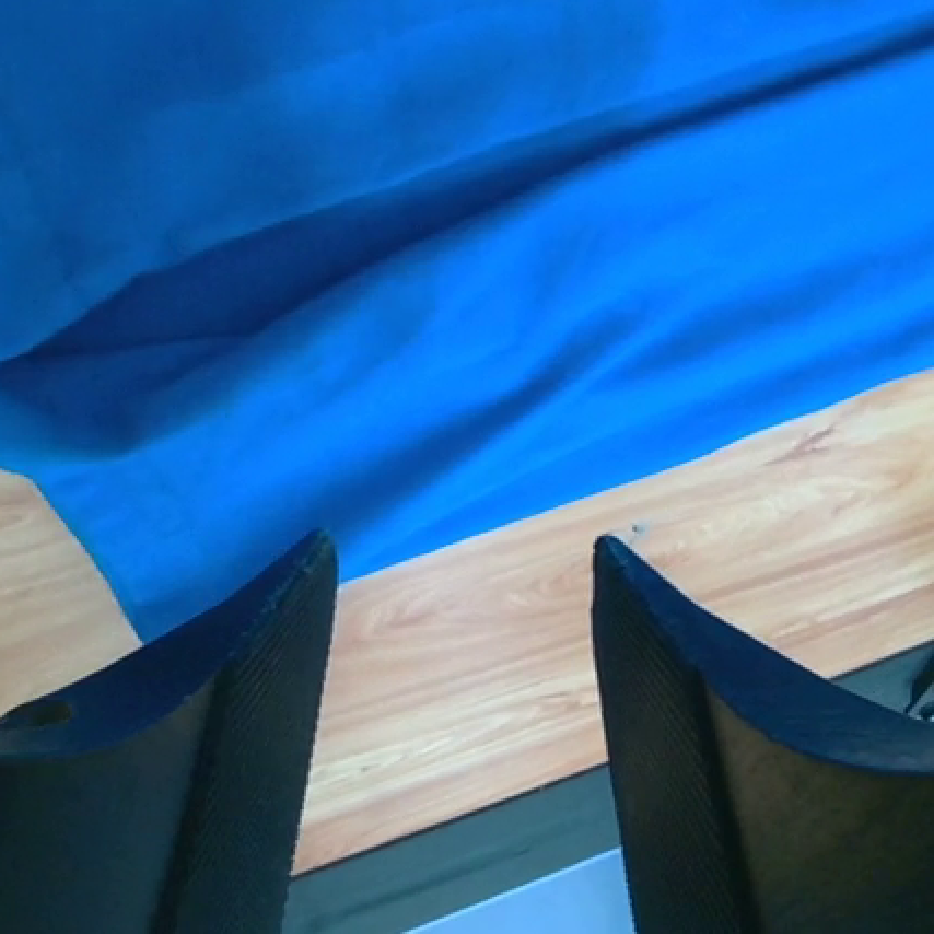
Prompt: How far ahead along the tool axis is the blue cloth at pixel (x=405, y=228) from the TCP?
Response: Estimated 5.3 cm.

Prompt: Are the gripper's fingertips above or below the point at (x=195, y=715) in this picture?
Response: The gripper's fingertips appear above the point at (x=195, y=715) in the picture.

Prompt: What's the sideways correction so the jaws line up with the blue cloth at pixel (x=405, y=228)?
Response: 1.1 cm left to line up with the blue cloth at pixel (x=405, y=228).

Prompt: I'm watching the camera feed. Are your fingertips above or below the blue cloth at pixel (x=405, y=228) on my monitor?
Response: In the camera image, the fingertips are below the blue cloth at pixel (x=405, y=228).

